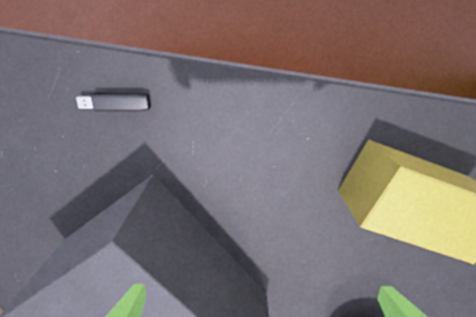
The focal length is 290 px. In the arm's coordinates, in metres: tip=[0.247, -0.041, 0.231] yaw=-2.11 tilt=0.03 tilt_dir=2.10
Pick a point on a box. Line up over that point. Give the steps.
Box: at (182, 316)
Spot straight below the gripper: (249, 147)
Error right in the image ≈ -0.046 m
Error up in the image ≈ -0.087 m
Image right, in the arm's axes = (cos(yaw), sin(yaw)) = (cos(-2.11), sin(-2.11)) = (-0.513, -0.858)
Image up, in the arm's axes = (-sin(yaw), cos(yaw)) = (0.858, -0.513)
Move = error right × image right + error up × image up = -0.046 × (-0.513, -0.858) + (-0.087) × (0.858, -0.513) = (-0.051, 0.084) m
Goal = tip + move = (0.247, -0.041) + (-0.051, 0.084) = (0.196, 0.043) m
Distance to move = √((-0.051)² + 0.084²) = 0.098 m
Already lined up (within 0.02 m)? 0.098 ≥ 0.02, so no
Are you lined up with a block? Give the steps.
Block: at (424, 203)
Spot straight below the gripper: (249, 147)
Error right in the image ≈ 0.117 m
Error up in the image ≈ -0.018 m
Image right, in the arm's axes = (cos(yaw), sin(yaw)) = (cos(-2.11), sin(-2.11)) = (-0.513, -0.858)
Image up, in the arm's axes = (-sin(yaw), cos(yaw)) = (0.858, -0.513)
Move = error right × image right + error up × image up = 0.117 × (-0.513, -0.858) + (-0.018) × (0.858, -0.513) = (-0.075, -0.091) m
Goal = tip + move = (0.247, -0.041) + (-0.075, -0.091) = (0.172, -0.132) m
Distance to move = √((-0.075)² + (-0.091)²) = 0.118 m
Lined up (within 0.02 m)? 0.118 ≥ 0.02, so no
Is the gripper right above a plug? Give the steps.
Plug: at (115, 102)
Spot straight below the gripper: (249, 147)
Error right in the image ≈ -0.101 m
Error up in the image ≈ 0.040 m
Image right, in the arm's axes = (cos(yaw), sin(yaw)) = (cos(-2.11), sin(-2.11)) = (-0.513, -0.858)
Image up, in the arm's axes = (-sin(yaw), cos(yaw)) = (0.858, -0.513)
Move = error right × image right + error up × image up = -0.101 × (-0.513, -0.858) + 0.040 × (0.858, -0.513) = (0.086, 0.066) m
Goal = tip + move = (0.247, -0.041) + (0.086, 0.066) = (0.333, 0.025) m
Distance to move = √(0.086² + 0.066²) = 0.108 m
Lined up (within 0.02 m)? 0.108 ≥ 0.02, so no
